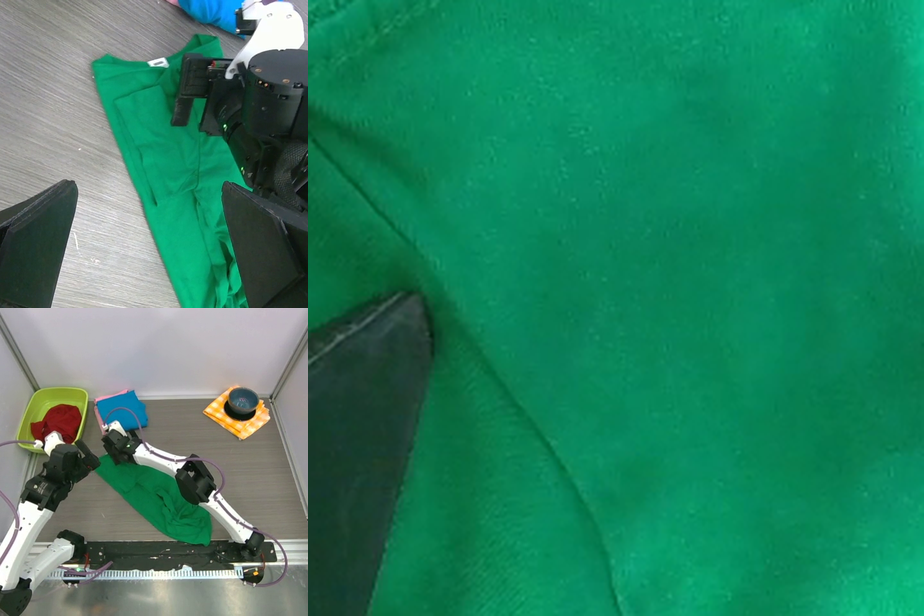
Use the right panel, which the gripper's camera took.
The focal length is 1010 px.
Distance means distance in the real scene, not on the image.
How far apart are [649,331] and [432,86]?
4.9cm

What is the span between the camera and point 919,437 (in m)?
0.165

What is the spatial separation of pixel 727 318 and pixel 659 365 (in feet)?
0.042

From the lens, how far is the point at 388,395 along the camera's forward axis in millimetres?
139

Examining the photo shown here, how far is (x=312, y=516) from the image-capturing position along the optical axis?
0.383 feet

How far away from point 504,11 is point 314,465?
0.222ft

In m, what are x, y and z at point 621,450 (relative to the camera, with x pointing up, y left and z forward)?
(-0.022, -0.001, 0.161)

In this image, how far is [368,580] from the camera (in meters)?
0.136

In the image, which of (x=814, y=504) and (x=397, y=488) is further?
(x=814, y=504)

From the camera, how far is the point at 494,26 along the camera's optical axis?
14.4 centimetres

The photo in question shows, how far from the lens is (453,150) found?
0.147m

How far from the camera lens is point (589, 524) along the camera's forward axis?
0.536ft

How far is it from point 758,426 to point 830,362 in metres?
0.016

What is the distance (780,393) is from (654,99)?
0.051 meters

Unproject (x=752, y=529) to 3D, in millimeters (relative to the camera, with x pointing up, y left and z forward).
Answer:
(-36, -23, 166)

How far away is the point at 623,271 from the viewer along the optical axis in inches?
6.12

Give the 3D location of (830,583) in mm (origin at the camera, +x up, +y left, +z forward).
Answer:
(-45, -36, 169)

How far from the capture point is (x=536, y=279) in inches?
6.05

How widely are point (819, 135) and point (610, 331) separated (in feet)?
0.146

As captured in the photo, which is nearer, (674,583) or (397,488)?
(397,488)
